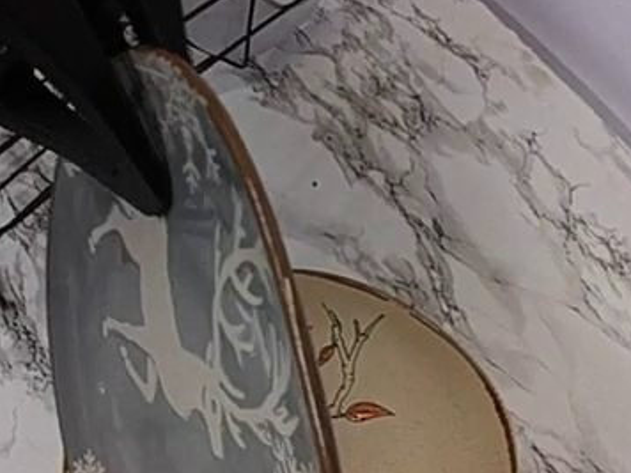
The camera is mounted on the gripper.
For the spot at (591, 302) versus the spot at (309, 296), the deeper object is the spot at (591, 302).
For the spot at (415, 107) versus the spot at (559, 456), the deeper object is the spot at (415, 107).
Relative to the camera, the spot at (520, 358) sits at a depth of 330 millimetres.
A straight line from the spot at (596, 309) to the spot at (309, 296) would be 185 millimetres long.
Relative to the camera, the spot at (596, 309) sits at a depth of 353 millimetres.
